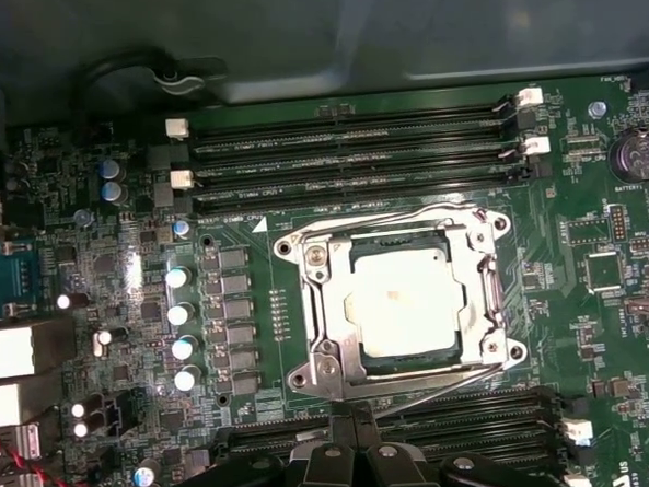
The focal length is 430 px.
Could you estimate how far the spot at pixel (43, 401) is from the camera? Approximately 16 cm.
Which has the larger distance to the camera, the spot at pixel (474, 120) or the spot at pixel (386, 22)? The spot at pixel (474, 120), I'd say.
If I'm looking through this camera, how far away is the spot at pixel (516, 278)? The camera is 19 cm from the spot at pixel (516, 278).
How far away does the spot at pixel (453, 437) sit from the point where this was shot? 18 cm from the camera.
